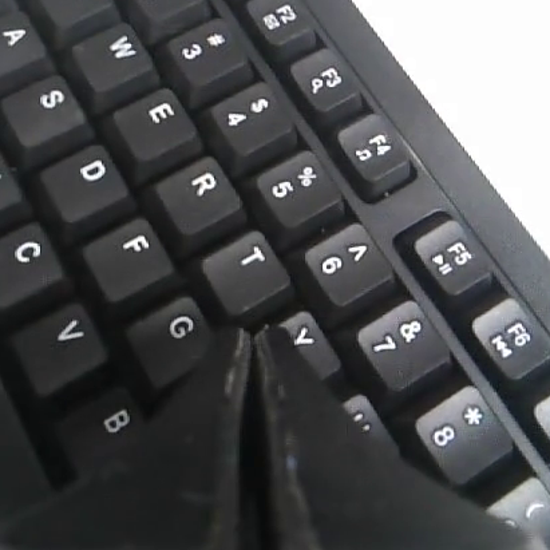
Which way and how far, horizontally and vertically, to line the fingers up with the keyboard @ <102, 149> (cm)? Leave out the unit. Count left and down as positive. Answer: +3.1, -4.0
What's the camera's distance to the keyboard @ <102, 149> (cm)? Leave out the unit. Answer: 14.0
